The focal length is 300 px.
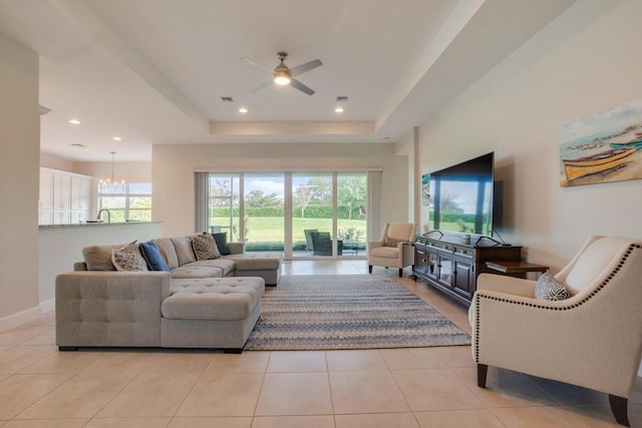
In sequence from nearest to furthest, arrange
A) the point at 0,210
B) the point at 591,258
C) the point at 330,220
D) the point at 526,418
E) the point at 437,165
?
the point at 526,418
the point at 591,258
the point at 0,210
the point at 437,165
the point at 330,220

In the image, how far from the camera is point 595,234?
7.43 ft

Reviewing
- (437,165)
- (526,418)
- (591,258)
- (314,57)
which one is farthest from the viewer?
(437,165)

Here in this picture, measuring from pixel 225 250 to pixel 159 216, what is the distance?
120 inches

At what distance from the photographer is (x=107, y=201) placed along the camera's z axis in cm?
933

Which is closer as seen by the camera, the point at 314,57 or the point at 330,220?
the point at 314,57

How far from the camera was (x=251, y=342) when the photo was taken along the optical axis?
8.34 ft

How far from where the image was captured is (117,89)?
397cm

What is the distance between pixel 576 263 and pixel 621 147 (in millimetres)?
838

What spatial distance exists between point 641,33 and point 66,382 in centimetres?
429

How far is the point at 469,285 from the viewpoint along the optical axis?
313 centimetres

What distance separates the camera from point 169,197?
7.00 metres

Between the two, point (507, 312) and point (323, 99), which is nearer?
point (507, 312)

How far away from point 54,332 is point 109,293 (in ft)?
3.33

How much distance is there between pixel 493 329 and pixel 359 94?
4.00 metres

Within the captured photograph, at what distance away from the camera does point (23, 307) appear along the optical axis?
2.98 metres

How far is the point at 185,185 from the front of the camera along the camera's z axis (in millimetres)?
7008

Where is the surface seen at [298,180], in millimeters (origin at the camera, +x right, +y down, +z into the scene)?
(-534, -784, 7207)

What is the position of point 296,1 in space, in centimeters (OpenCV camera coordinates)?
(-22, -190, 272)

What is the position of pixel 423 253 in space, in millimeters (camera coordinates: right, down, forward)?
(1520, 578, 4500)

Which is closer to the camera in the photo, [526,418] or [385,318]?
[526,418]

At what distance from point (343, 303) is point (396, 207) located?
4043 millimetres

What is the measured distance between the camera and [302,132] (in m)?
6.21
